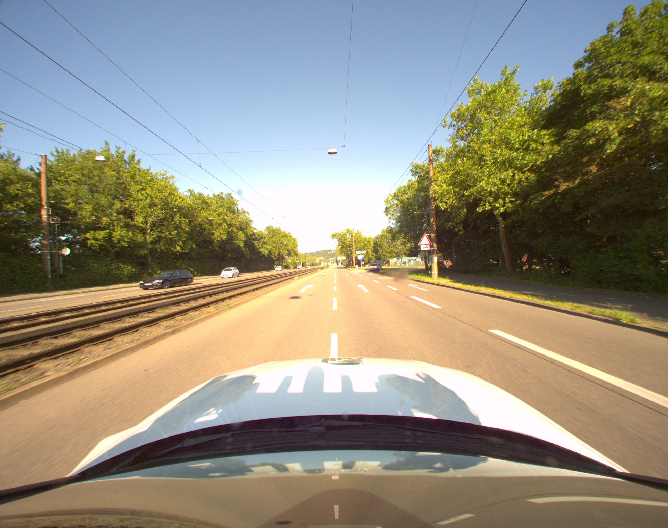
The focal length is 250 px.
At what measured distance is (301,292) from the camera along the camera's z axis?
14.0 metres

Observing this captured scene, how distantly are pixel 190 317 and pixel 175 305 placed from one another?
11.1 feet

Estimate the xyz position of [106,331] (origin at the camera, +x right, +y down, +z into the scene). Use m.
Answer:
(-5.50, 1.61, 5.92)

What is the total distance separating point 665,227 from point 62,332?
18.2m

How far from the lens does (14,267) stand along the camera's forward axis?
1952 cm

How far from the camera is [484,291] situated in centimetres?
1183

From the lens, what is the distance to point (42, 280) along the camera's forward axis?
20.8 metres

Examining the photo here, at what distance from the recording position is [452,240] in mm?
28043

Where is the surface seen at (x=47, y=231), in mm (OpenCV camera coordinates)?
(-24973, -2646, 21465)

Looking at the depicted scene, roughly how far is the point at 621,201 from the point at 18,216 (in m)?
37.3

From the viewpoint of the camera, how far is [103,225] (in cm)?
2686

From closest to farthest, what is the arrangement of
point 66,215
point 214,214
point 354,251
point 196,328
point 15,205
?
point 196,328, point 15,205, point 66,215, point 214,214, point 354,251

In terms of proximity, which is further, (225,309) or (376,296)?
(376,296)

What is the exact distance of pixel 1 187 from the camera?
19314 millimetres

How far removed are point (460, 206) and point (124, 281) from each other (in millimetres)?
36867

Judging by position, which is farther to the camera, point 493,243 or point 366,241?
point 366,241

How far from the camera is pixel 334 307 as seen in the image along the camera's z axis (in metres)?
8.70

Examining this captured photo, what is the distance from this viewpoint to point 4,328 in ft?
22.1

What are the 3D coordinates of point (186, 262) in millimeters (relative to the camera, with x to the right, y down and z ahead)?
(-25690, -91, 42154)

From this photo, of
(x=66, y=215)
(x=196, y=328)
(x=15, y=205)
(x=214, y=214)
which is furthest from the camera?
(x=214, y=214)

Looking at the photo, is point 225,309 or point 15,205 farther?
point 15,205

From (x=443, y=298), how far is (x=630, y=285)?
7319 millimetres

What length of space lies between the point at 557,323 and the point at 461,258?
23.1 m
